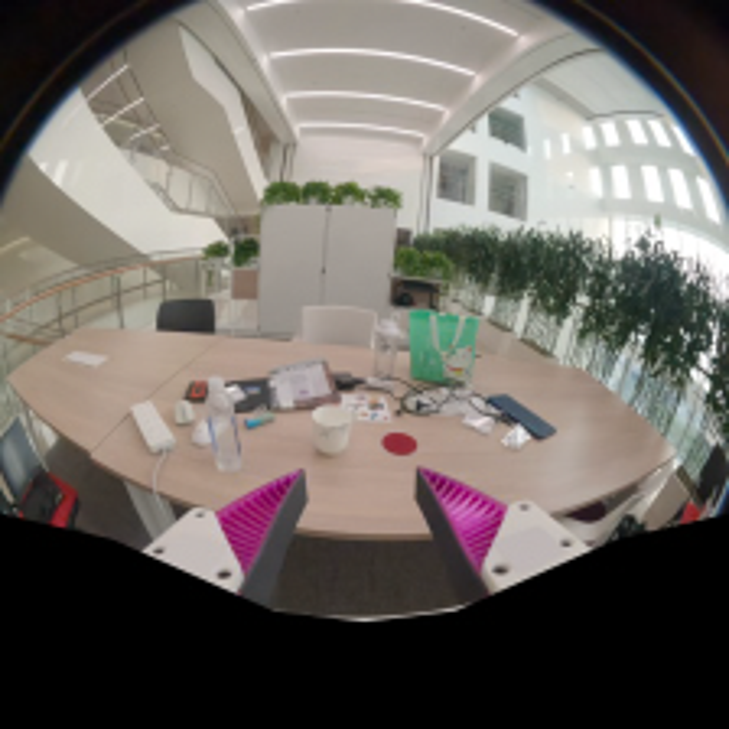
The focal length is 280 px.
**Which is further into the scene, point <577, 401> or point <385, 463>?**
point <577, 401>

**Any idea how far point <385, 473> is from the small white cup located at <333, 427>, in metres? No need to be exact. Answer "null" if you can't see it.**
0.15 m

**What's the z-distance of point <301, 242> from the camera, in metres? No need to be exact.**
3.02 m

